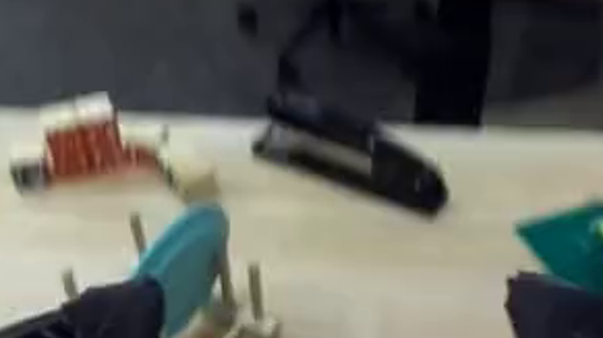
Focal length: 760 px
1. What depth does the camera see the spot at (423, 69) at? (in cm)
162.5 centimetres.
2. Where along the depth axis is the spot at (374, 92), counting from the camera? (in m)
2.379 metres.
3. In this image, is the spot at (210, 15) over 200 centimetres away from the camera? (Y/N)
Y.
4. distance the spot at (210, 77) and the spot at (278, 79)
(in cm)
22.4 centimetres.
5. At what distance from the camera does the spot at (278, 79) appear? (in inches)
95.8 inches.
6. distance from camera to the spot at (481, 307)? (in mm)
544 millimetres.
